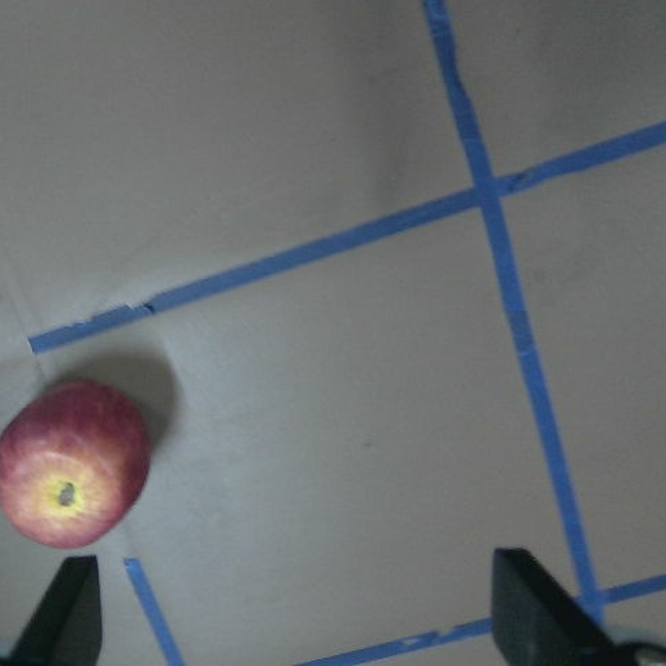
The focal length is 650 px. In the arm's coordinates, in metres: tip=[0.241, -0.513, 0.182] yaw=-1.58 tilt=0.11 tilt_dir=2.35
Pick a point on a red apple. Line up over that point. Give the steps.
Red apple: at (70, 461)
Going straight down, the gripper lands at: (293, 375)
Offset right in the image ≈ -0.102 m
Offset up in the image ≈ -0.023 m
Image right, in the arm's axes = (cos(yaw), sin(yaw)) = (cos(-1.58), sin(-1.58)) = (-0.009, -1.000)
Image up, in the arm's axes = (-sin(yaw), cos(yaw)) = (1.000, -0.009)
Move = offset right × image right + offset up × image up = -0.102 × (-0.009, -1.000) + (-0.023) × (1.000, -0.009) = (-0.022, 0.102) m
Target = tip + move = (0.241, -0.513) + (-0.022, 0.102) = (0.219, -0.411) m
Length of the move = √((-0.022)² + 0.102²) = 0.104 m
Already lined up (within 0.02 m)? 0.104 ≥ 0.02, so no
